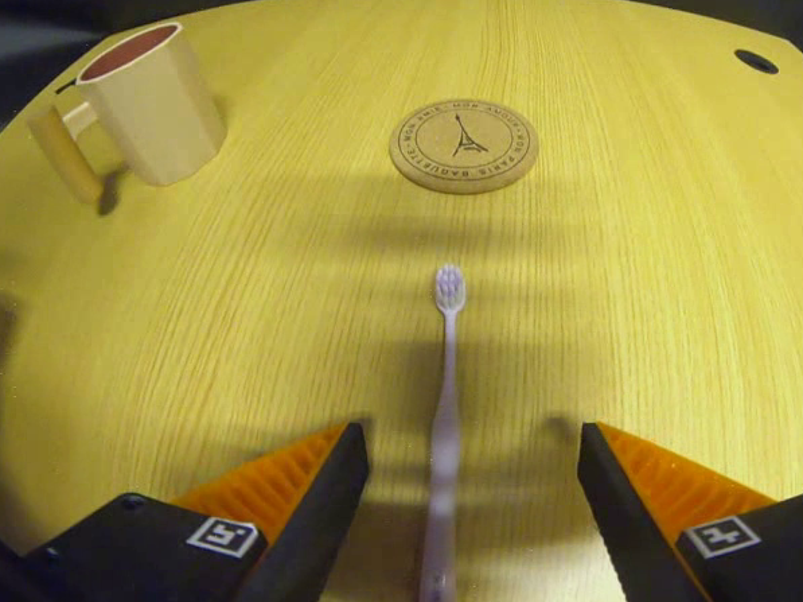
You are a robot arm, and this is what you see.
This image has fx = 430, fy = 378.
I'm about to grab the round coaster located at (466, 146). How wide is it, in centimeters? Return JSON.
Answer:
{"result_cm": 9.3}
Tell me the distance from the viewpoint to the cup located at (137, 82). (Unit: centimeters) Return JSON.
Answer:
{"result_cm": 18.7}
